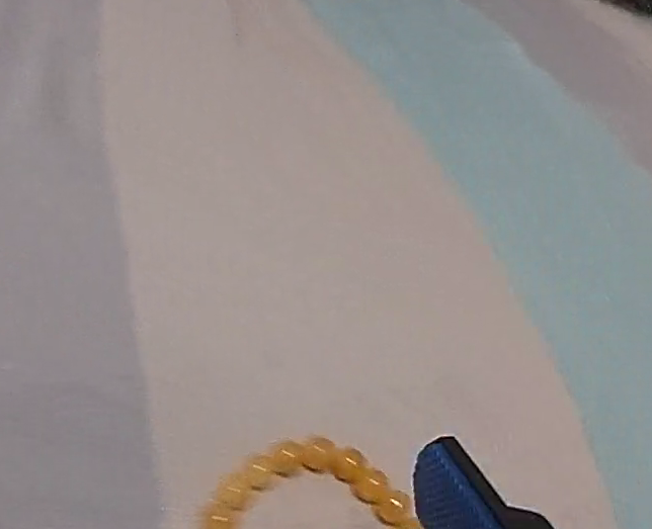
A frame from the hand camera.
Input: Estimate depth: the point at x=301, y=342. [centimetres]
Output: I'd estimate 21 centimetres.
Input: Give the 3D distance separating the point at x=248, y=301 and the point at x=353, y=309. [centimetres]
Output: Looks like 4 centimetres.
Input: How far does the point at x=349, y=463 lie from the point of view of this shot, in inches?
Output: About 7 inches from the camera.
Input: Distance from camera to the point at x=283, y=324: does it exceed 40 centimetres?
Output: no
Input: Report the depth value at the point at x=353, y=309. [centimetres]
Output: About 22 centimetres.
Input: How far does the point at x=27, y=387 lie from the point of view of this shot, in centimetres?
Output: The camera is 17 centimetres from the point at x=27, y=387.
